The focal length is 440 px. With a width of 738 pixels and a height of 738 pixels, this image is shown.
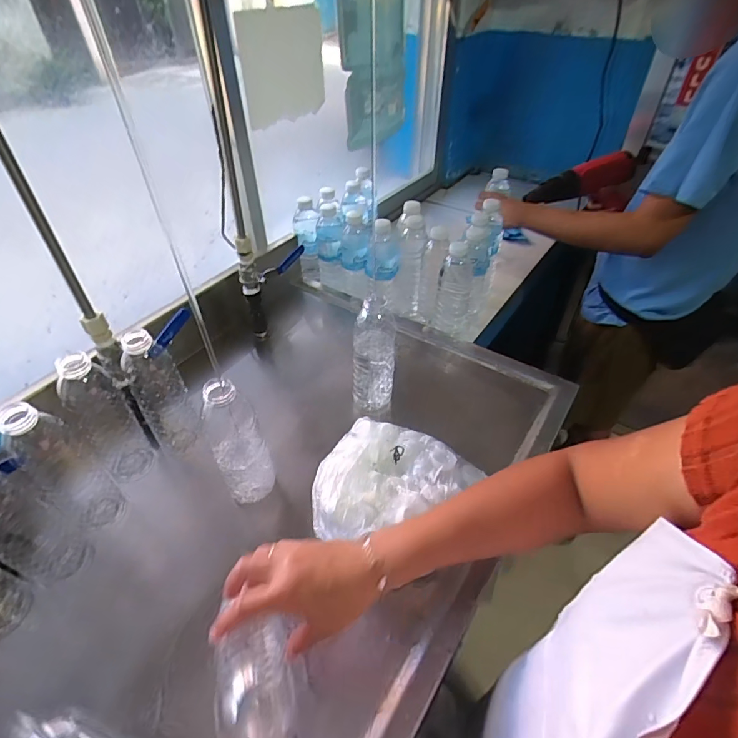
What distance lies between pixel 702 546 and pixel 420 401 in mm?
527

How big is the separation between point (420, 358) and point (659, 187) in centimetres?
47.3

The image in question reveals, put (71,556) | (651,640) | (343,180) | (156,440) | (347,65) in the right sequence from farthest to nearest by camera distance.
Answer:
(343,180) > (347,65) > (156,440) > (71,556) > (651,640)

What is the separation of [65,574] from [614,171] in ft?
4.244

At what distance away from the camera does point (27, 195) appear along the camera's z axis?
448 mm

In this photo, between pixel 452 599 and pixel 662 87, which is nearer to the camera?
pixel 452 599

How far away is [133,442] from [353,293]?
0.492 m

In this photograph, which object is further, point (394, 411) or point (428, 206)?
point (428, 206)

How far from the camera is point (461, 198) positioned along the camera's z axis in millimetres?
1333

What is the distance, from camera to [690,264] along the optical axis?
2.687 ft

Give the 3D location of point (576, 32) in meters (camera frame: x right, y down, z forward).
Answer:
(0.513, -0.832, 1.084)

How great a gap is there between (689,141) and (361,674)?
2.800ft

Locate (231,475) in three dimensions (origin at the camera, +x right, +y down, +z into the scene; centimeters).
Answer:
(-16.3, 12.7, 52.3)

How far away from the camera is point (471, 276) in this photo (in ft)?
2.740

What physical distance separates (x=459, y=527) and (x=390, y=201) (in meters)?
1.008

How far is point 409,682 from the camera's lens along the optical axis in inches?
17.21

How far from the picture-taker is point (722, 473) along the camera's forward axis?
262 millimetres

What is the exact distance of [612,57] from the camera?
1085 millimetres

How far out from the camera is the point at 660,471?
0.310 meters

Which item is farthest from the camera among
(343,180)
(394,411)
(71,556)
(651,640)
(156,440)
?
(343,180)

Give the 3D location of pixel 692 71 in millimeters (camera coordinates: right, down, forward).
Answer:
(756, -696, 1028)

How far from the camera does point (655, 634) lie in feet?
0.769
